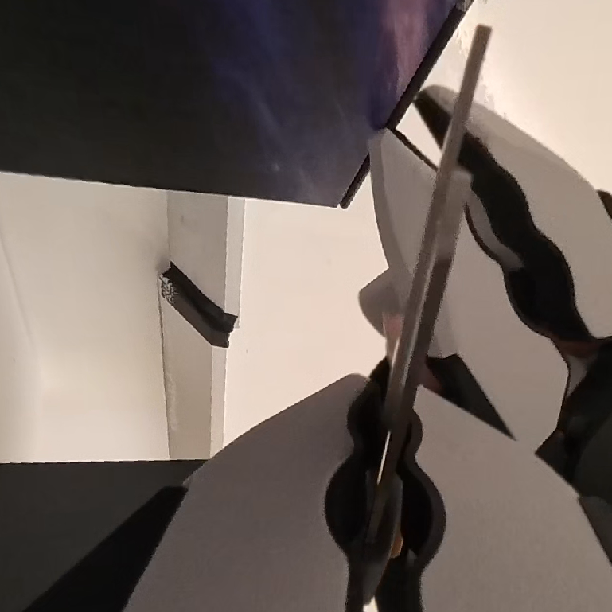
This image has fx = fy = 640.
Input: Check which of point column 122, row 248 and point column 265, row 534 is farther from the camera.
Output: point column 122, row 248
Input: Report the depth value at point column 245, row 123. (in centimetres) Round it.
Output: 16
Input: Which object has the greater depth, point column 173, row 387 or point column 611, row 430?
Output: point column 173, row 387
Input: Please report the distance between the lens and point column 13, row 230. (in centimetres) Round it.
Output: 64
